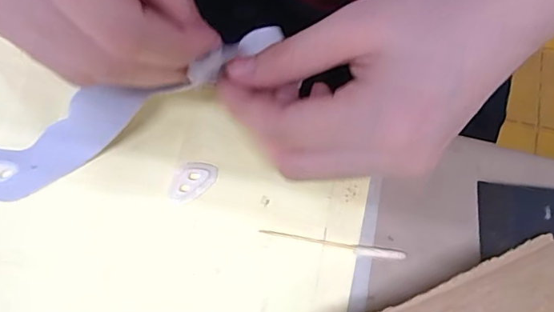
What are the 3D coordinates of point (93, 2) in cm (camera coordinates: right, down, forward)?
(-5.6, -4.7, 15.0)

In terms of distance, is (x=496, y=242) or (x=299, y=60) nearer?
(x=299, y=60)

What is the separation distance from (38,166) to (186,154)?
6.9 centimetres

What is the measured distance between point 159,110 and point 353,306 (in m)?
0.133

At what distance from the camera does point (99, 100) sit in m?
0.222

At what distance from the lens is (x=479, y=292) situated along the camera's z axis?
0.198 metres

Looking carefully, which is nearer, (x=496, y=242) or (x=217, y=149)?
(x=496, y=242)

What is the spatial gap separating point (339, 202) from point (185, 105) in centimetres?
9.1

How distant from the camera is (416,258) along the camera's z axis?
229mm

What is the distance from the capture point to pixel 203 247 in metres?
0.228

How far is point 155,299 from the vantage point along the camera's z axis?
0.724 feet

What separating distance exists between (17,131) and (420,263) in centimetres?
20.5

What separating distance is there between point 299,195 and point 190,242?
2.21 inches

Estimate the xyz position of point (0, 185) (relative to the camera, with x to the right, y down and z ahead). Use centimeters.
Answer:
(-12.9, 1.4, 23.1)

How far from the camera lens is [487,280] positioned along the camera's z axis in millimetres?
199

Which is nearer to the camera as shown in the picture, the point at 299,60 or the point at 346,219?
the point at 299,60

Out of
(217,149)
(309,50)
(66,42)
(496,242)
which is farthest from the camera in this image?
(217,149)

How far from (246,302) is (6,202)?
12.2cm

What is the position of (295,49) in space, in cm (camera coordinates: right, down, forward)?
(0.7, -4.2, 19.0)

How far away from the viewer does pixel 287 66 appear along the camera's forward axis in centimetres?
19.1

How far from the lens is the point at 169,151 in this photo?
0.785ft

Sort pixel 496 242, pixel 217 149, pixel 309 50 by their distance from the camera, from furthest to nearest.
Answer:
pixel 217 149 > pixel 496 242 > pixel 309 50

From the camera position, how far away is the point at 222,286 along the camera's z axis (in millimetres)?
223
